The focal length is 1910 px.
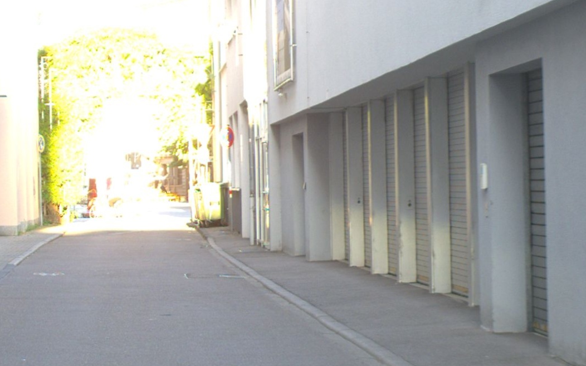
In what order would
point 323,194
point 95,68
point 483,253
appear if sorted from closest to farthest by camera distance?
point 483,253
point 323,194
point 95,68

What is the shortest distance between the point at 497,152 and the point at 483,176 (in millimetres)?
313

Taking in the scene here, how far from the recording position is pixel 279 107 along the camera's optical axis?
137 ft

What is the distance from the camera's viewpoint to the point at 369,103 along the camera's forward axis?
30.2 meters

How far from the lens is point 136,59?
6814 centimetres

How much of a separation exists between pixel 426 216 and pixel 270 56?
58.1ft

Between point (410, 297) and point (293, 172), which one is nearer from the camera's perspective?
point (410, 297)

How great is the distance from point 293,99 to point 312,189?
207cm

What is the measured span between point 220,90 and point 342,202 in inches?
1369

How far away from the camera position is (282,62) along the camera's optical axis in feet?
134

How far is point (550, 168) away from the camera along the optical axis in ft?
56.3

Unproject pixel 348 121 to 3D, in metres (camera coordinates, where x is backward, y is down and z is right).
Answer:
(-33.75, -1.08, 0.99)

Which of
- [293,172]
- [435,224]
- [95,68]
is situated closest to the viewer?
[435,224]

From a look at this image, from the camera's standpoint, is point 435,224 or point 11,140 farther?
point 11,140

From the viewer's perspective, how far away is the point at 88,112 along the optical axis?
68036 millimetres

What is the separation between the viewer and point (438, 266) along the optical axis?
25522mm

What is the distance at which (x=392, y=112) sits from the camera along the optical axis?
28440mm

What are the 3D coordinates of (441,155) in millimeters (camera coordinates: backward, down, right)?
(-25597, -367, 1987)

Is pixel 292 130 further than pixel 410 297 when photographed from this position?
Yes

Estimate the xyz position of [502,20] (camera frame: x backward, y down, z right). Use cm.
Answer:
(-1627, -137, 178)

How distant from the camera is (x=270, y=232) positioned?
4335cm

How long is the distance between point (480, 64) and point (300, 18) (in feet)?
48.7

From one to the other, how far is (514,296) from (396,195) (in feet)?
36.9
